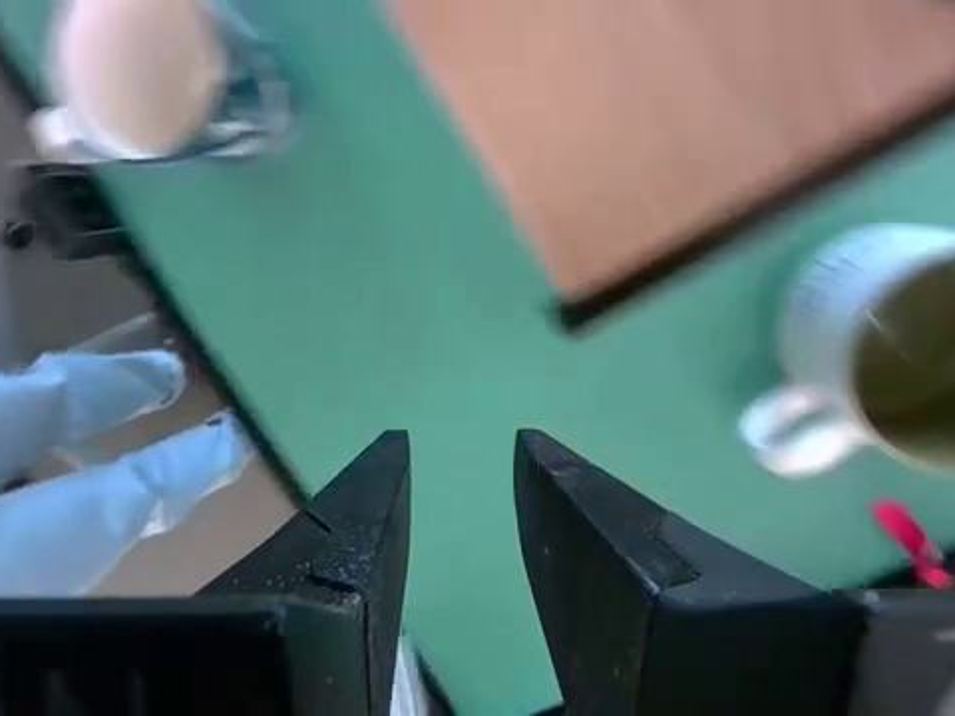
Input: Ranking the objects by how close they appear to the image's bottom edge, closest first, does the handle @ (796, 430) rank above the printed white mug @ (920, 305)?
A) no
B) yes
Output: B
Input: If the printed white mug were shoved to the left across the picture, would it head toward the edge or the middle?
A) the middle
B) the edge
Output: A
